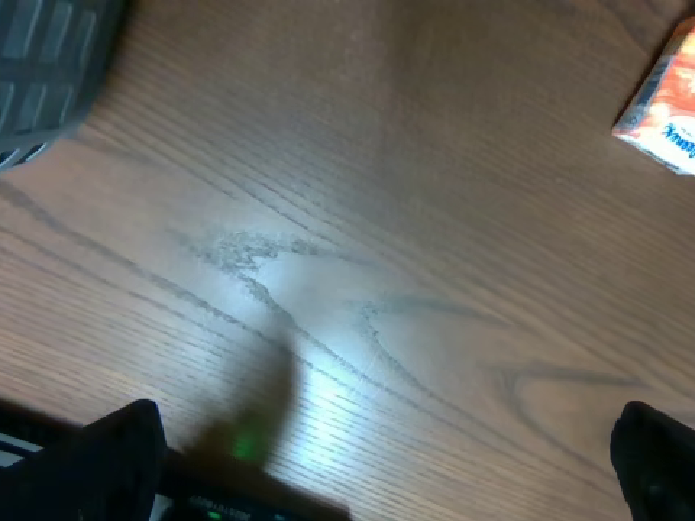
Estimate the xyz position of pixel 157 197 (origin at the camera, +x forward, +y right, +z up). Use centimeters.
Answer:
(30.5, -11.9, 3.9)

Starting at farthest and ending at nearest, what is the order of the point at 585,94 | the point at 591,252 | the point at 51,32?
the point at 591,252 → the point at 585,94 → the point at 51,32

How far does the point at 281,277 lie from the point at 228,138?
93 millimetres

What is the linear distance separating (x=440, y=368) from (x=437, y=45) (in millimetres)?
210

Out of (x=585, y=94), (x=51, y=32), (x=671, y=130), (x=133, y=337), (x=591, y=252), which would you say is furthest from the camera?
(x=133, y=337)

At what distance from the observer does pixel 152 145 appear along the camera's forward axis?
295 mm

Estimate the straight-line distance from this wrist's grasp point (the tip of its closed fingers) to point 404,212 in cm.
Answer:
21.5

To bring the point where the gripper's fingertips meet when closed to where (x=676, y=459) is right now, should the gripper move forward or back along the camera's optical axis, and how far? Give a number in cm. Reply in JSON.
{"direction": "back", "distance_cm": 2.5}

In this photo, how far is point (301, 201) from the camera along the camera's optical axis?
11.80 inches

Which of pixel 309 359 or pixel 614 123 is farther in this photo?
pixel 309 359

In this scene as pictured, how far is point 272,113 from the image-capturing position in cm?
28.6

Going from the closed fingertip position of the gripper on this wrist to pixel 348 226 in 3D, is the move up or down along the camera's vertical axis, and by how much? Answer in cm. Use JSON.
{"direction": "up", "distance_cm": 5.5}

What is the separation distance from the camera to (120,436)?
0.085 meters

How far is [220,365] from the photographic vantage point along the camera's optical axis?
33.5 cm

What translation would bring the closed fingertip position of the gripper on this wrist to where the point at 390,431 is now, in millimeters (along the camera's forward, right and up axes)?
(249, 25, -93)

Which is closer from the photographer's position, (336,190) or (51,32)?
(51,32)

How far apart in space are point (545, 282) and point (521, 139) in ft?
0.316

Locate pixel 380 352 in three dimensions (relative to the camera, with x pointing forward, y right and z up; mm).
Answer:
(326, 23, -64)

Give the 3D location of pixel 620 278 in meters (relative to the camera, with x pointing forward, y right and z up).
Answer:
(0.302, 0.184, -0.012)

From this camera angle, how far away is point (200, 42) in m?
0.277

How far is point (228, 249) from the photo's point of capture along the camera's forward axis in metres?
0.312

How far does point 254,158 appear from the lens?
294 millimetres

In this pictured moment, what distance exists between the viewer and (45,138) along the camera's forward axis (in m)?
0.244

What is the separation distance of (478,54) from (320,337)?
8.11 inches

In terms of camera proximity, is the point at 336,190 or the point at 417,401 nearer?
the point at 336,190

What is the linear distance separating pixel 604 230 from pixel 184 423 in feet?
1.056

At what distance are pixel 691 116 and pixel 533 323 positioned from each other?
155 millimetres
